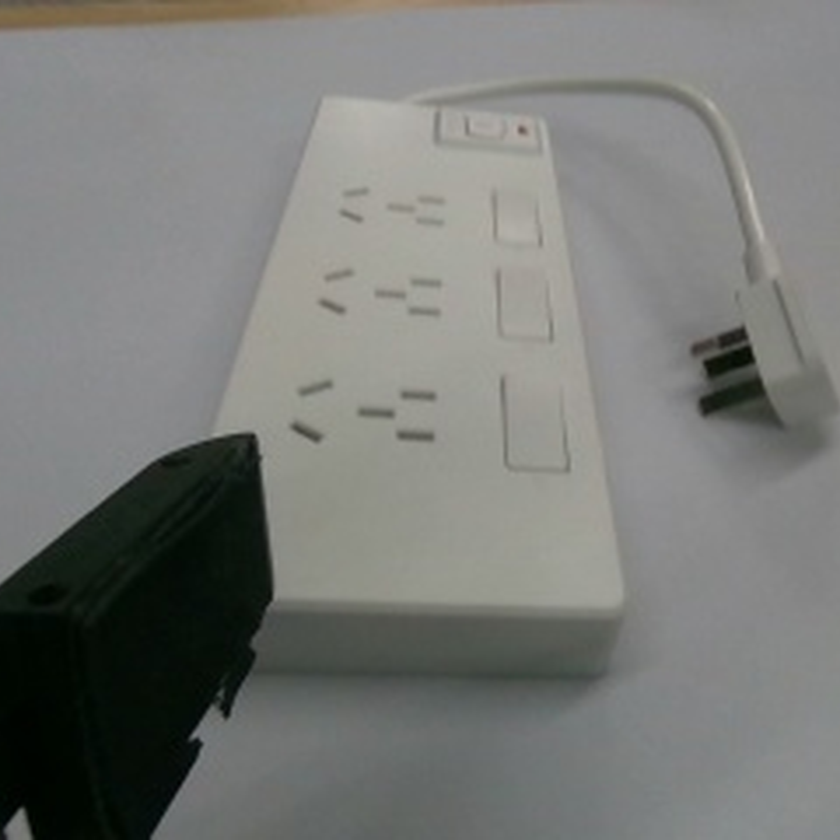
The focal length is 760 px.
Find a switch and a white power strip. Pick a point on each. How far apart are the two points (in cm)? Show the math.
Switch: pixel (530, 393), depth ≈ 18.0 cm
White power strip: pixel (411, 397), depth ≈ 17.4 cm
Difference across the image ≈ 2.7 cm
Depth difference = 18.0 − 17.4 = 0.6 cm
Distance = √(difference across the image² + depth difference²) = √(2.7² + 0.6²) = 2.8 cm
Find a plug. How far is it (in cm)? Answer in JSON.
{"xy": [761, 358], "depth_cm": 19.8}
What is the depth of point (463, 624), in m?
0.141
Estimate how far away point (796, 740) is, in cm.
15.1
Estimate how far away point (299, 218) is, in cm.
21.9
